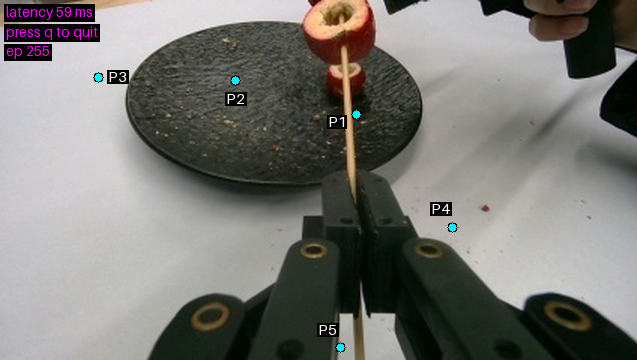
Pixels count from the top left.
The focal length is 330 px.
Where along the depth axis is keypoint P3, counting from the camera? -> 26.4 cm
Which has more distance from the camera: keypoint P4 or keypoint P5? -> keypoint P4
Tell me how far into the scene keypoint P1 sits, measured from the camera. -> 24.3 cm
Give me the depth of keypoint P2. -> 25.9 cm
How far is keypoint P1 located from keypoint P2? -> 10.1 cm
